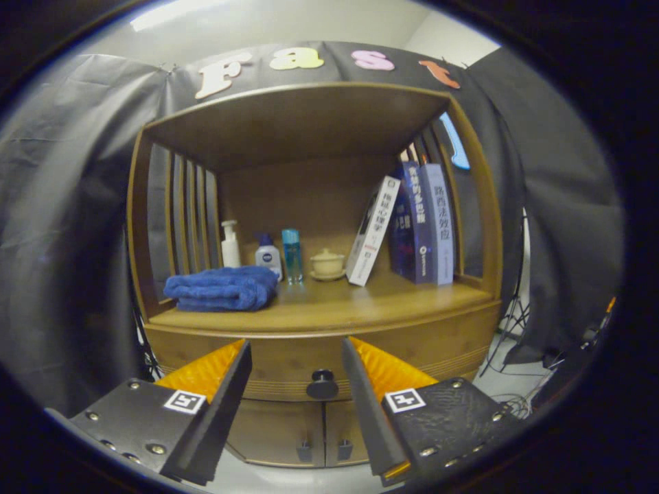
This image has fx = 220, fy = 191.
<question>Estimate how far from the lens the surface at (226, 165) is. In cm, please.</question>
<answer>53.8 cm</answer>
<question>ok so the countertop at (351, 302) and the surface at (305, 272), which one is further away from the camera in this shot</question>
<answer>the surface at (305, 272)</answer>
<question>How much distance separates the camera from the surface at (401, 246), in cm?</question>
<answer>48.7 cm</answer>
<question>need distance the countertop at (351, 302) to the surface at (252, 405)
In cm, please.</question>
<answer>24.2 cm</answer>
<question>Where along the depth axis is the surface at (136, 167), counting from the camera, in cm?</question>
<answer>24.6 cm</answer>
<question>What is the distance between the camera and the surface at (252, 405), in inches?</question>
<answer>9.2 in</answer>
